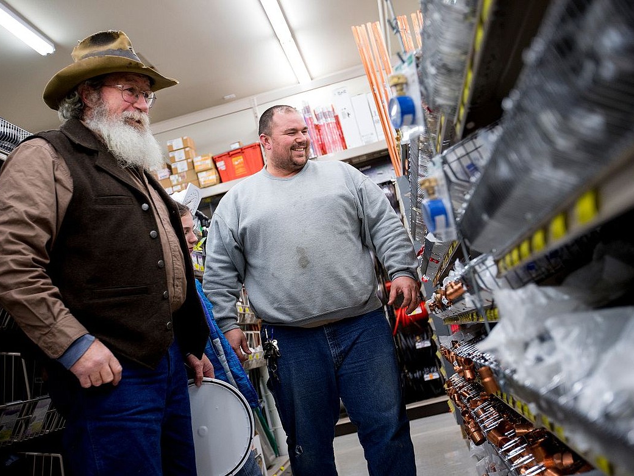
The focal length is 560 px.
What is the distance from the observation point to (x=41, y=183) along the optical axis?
5.26 feet

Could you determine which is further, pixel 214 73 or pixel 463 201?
pixel 214 73

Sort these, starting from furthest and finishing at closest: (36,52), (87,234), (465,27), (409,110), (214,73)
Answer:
(214,73)
(36,52)
(87,234)
(409,110)
(465,27)

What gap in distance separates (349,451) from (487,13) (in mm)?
3940

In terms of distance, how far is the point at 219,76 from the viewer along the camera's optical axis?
18.5ft

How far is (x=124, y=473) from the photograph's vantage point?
60.8 inches

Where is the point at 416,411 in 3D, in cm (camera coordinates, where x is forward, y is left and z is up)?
(504, -89, -156)

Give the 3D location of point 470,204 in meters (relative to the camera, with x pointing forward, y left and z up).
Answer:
(1.00, -0.28, 0.06)

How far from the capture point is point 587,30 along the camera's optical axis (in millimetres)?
505

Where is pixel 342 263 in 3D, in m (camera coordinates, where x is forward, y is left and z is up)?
(2.30, -0.11, -0.11)

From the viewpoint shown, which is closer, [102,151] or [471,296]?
[471,296]

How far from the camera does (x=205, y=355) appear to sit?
2359 mm

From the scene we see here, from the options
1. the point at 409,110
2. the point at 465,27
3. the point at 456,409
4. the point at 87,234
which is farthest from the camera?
the point at 456,409

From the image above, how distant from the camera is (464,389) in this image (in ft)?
8.32

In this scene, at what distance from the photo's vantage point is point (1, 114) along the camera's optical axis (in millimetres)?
5521

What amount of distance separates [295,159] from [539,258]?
5.04 ft

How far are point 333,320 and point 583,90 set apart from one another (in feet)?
5.98

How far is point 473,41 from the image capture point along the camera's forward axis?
0.91m

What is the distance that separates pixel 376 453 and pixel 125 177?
1370 mm

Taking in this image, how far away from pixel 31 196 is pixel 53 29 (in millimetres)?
3452

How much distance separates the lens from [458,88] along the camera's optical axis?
3.54ft

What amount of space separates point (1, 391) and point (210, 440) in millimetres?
787

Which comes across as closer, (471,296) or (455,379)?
(471,296)
